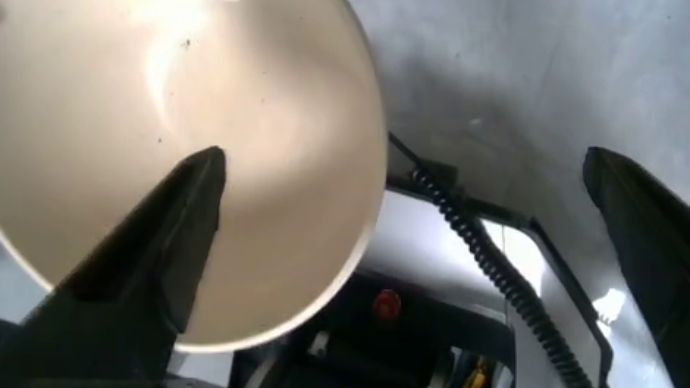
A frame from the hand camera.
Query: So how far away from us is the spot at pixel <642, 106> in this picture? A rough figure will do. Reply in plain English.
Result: The z-distance from the camera to the spot at pixel <642, 106> is 23 inches.
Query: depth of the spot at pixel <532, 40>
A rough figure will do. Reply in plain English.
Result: As far as I can tell, the spot at pixel <532, 40> is 24 inches from the camera.
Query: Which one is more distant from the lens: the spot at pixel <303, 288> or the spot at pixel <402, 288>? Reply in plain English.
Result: Looking at the spot at pixel <303, 288> and the spot at pixel <402, 288>, the one further back is the spot at pixel <402, 288>.
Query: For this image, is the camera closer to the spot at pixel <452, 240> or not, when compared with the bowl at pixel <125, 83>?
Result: nope
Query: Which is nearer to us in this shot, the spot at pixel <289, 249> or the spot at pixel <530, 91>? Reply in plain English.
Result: Looking at the spot at pixel <289, 249> and the spot at pixel <530, 91>, the camera sits closer to the spot at pixel <289, 249>.
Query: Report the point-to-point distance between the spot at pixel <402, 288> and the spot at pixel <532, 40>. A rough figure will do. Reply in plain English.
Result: Between the spot at pixel <402, 288> and the spot at pixel <532, 40>, the distance is 14 inches.
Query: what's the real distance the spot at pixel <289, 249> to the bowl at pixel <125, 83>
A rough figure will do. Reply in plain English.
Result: The direct distance between the spot at pixel <289, 249> and the bowl at pixel <125, 83> works out to 4 inches.
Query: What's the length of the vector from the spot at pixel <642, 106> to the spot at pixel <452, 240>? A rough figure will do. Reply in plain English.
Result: In the real scene, the spot at pixel <642, 106> and the spot at pixel <452, 240> are separated by 13 inches, point to point.
